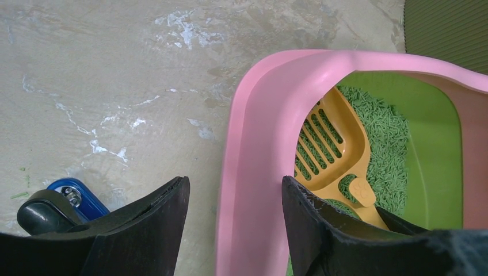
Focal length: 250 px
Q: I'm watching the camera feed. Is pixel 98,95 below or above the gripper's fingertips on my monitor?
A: Above.
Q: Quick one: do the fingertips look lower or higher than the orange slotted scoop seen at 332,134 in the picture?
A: Lower.
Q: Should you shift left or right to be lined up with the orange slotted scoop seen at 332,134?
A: Right.
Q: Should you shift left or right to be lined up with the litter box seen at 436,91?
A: Right.
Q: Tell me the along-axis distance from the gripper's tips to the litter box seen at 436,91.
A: About 5.5 in.
